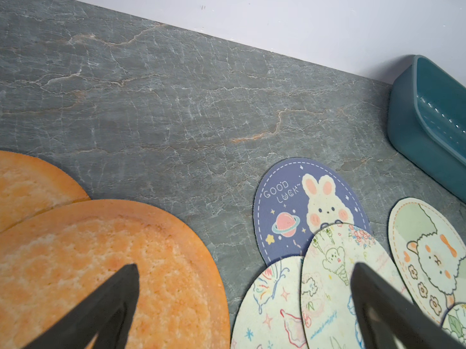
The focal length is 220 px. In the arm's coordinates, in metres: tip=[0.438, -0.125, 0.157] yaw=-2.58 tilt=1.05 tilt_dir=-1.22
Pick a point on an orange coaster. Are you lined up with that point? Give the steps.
Orange coaster: pixel (10, 291)
Going straight down, the gripper lands at: (189, 285)
Offset right in the picture ≈ -0.132 m
Offset up in the picture ≈ -0.005 m
Picture right, in the arm's axes = (cos(yaw), sin(yaw)) = (cos(-2.58), sin(-2.58)) = (-0.846, -0.533)
Picture up, in the arm's axes = (-sin(yaw), cos(yaw)) = (0.533, -0.846)
Move = offset right × picture right + offset up × picture up = -0.132 × (-0.846, -0.533) + (-0.005) × (0.533, -0.846) = (0.109, 0.075) m
Goal = tip + move = (0.438, -0.125) + (0.109, 0.075) = (0.547, -0.050) m
Length of the move = √(0.109² + 0.075²) = 0.132 m
Lined up (within 0.02 m)? 0.132 ≥ 0.02, so no
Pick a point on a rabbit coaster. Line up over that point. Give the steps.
Rabbit coaster: pixel (304, 200)
Going straight down, the gripper lands at: (189, 285)
Offset right in the picture ≈ 0.142 m
Offset up in the picture ≈ 0.094 m
Picture right, in the arm's axes = (cos(yaw), sin(yaw)) = (cos(-2.58), sin(-2.58)) = (-0.846, -0.533)
Picture up, in the arm's axes = (-sin(yaw), cos(yaw)) = (0.533, -0.846)
Move = offset right × picture right + offset up × picture up = 0.142 × (-0.846, -0.533) + 0.094 × (0.533, -0.846) = (-0.070, -0.155) m
Goal = tip + move = (0.438, -0.125) + (-0.070, -0.155) = (0.368, -0.280) m
Length of the move = √((-0.070)² + (-0.155)²) = 0.170 m
Lined up before moving (within 0.02 m)? 0.170 ≥ 0.02, so no
